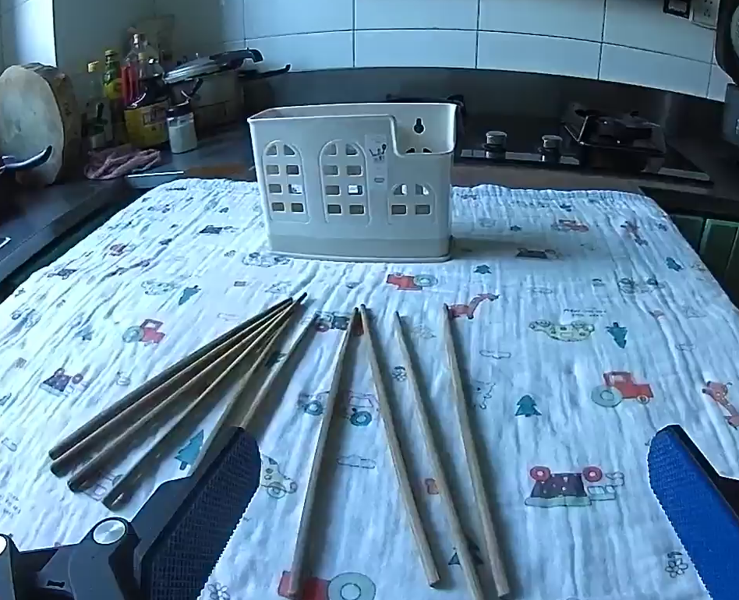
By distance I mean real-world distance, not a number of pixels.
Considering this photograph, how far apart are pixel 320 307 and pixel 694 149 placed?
40.49 inches

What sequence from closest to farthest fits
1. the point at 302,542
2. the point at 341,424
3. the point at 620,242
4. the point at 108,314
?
the point at 302,542
the point at 341,424
the point at 108,314
the point at 620,242

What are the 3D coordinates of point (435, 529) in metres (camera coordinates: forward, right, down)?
(0.221, 0.030, 0.116)

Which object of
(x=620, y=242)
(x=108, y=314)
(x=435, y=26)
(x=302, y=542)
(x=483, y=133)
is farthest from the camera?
(x=435, y=26)

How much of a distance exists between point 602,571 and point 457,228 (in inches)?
15.67

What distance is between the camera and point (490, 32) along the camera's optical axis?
3.518ft

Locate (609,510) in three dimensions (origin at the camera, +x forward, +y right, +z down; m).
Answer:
(0.213, 0.123, 0.113)

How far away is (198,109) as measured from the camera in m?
1.106

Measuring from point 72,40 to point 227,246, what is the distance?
3.093ft

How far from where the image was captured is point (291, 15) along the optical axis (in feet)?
3.774

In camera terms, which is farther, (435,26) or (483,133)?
(435,26)

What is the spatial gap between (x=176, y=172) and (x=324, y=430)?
0.768 metres

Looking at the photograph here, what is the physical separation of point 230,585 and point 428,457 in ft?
0.431

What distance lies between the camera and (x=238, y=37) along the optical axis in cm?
120.9

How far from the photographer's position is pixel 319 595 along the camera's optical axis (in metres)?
0.194

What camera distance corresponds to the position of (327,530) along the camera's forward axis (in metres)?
0.225

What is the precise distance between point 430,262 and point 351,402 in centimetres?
19.8

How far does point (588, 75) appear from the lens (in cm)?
106.8

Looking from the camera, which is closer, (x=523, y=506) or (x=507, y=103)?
(x=523, y=506)

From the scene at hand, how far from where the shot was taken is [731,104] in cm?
77.7

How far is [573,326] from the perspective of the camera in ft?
1.154

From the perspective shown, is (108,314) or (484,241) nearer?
(108,314)

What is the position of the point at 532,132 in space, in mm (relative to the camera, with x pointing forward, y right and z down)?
(976, 353, -376)
